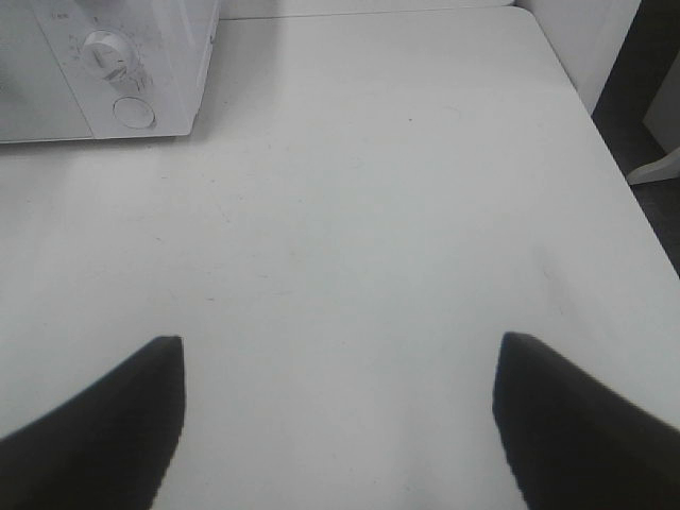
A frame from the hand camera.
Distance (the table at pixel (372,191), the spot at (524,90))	22 cm
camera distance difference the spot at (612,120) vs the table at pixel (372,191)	104 cm
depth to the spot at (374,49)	63 cm
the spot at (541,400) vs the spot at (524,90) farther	The spot at (524,90)
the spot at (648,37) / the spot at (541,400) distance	208 cm
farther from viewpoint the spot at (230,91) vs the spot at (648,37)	The spot at (648,37)
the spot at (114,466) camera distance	8 cm
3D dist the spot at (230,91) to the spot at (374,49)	18 cm
